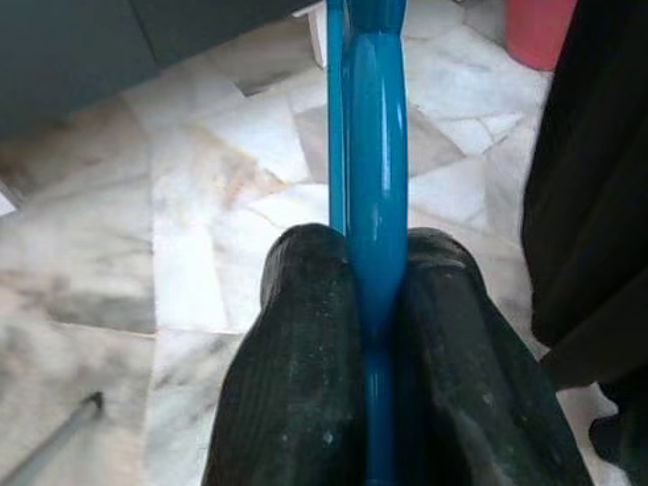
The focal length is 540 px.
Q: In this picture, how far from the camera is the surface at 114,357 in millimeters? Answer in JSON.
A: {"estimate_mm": 837}
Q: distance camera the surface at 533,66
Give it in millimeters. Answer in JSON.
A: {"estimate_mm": 1054}
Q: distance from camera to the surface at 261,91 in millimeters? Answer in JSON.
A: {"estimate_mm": 1108}
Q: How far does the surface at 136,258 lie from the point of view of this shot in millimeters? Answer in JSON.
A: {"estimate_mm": 925}
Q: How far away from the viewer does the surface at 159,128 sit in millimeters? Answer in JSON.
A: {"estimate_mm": 1089}
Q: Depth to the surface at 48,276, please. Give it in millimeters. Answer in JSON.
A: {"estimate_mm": 929}
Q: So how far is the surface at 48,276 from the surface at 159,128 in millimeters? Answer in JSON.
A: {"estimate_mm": 362}
